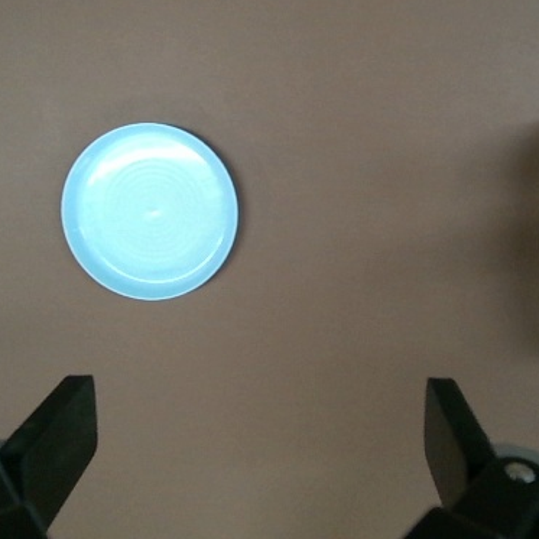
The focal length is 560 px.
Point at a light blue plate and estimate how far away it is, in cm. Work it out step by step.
Location: (151, 207)
Edges: (150, 123), (150, 299)
Span in the image = 299 − 123 = 176 px
True span ≈ 18.6 cm
Distance from the camera = focal length × true span ÷ span in the image = 560 × 18.6 ÷ 176 = 59.2 cm
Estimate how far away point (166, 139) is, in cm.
58.5
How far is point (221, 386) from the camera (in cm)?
61.3
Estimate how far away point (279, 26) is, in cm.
58.0
